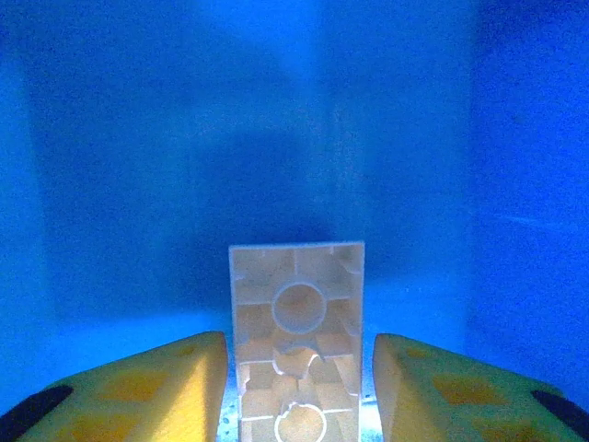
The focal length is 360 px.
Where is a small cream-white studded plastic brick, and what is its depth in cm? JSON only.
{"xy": [295, 292], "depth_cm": 8.7}
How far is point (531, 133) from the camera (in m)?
0.087
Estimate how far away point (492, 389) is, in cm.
6.4
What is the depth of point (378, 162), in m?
0.105
